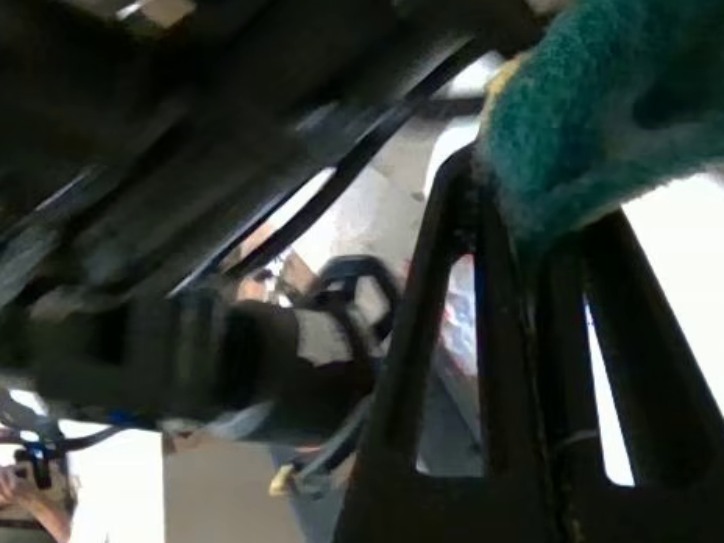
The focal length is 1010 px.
lens-to-spot at pixel (x=698, y=241) distance - 34.8 centimetres
proximity winner the spot at pixel (x=209, y=476) vs the spot at pixel (x=376, y=280) - the spot at pixel (x=376, y=280)
the spot at pixel (x=334, y=315) depth estimate - 63.7 centimetres
the spot at pixel (x=253, y=411) behind the spot at pixel (x=706, y=322) (depth) - 23.4 centimetres
depth reading for the spot at pixel (x=156, y=331) - 51.5 centimetres
straight-line distance the spot at pixel (x=334, y=315) to the spot at pixel (x=698, y=241) - 32.1 centimetres
